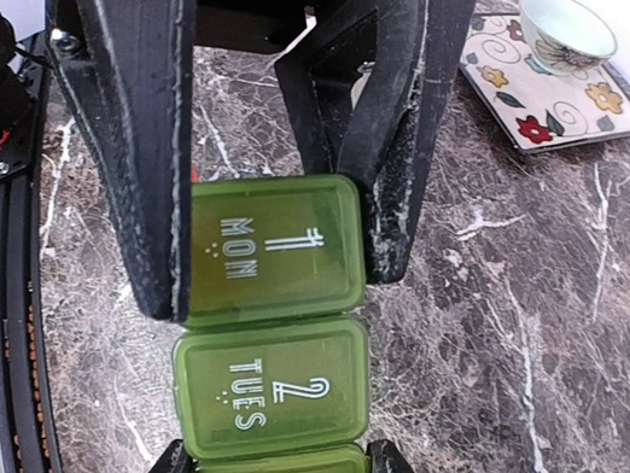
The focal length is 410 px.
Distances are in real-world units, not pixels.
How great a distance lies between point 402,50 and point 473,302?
0.251m

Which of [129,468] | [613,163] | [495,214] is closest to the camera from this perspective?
[129,468]

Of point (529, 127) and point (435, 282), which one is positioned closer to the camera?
point (435, 282)

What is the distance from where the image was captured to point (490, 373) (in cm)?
26.5

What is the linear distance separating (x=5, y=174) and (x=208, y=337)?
412mm

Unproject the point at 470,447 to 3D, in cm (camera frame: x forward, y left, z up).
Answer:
(24.2, -10.7, -14.0)

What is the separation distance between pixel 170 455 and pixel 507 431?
250mm

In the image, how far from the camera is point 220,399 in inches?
3.00

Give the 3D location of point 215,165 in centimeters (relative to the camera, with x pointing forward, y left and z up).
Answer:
(34.9, 8.6, 6.2)

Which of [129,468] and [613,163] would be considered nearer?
[129,468]

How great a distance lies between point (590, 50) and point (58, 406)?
0.617 metres

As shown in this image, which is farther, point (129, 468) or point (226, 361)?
point (129, 468)

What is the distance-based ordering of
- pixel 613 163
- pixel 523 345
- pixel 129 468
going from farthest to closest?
pixel 613 163, pixel 523 345, pixel 129 468

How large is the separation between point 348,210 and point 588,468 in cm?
29.8

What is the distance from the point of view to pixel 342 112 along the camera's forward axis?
11.1cm

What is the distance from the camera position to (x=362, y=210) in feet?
0.291

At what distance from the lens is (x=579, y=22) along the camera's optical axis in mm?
373

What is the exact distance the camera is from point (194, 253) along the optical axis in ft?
0.254

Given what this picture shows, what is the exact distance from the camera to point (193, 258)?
0.077 meters

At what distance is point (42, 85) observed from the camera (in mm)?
415

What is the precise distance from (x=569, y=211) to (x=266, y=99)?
302mm

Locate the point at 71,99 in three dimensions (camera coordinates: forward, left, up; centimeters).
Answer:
(7.4, 5.1, 3.0)

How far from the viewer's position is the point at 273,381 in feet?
0.259
